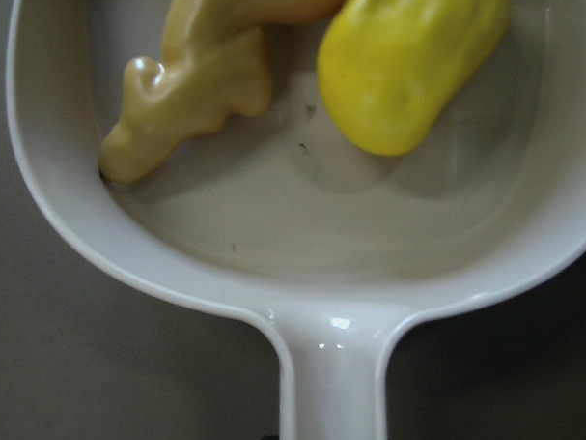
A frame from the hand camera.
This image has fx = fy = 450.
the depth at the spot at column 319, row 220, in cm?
19.2 centimeters
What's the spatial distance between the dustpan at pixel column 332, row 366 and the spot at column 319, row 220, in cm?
7.6 centimeters
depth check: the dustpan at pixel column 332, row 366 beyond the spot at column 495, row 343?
nope
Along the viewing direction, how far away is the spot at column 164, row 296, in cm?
14.3 centimeters
